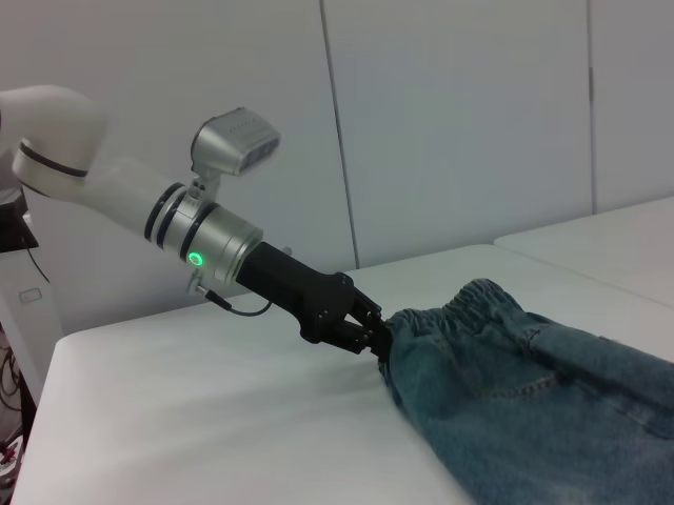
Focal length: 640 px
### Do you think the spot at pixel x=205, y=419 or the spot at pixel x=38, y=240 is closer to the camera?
The spot at pixel x=205, y=419.

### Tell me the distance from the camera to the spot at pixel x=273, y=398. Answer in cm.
~56.2 cm.

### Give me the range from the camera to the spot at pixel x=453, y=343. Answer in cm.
~56.6 cm.

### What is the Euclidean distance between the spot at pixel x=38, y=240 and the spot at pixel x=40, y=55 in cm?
~21.9 cm.

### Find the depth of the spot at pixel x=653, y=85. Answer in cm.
~99.3 cm.

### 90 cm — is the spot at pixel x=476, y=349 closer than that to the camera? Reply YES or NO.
YES.

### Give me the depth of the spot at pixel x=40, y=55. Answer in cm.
~72.7 cm.

